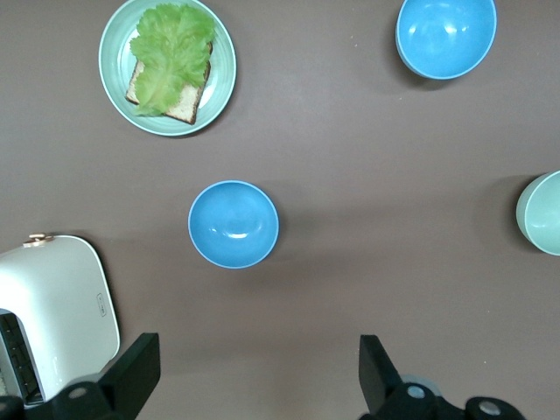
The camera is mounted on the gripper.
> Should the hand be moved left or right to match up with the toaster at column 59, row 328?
left
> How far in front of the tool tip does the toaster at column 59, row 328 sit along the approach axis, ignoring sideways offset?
26.6 cm
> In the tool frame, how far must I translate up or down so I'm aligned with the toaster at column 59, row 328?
11.2 cm down
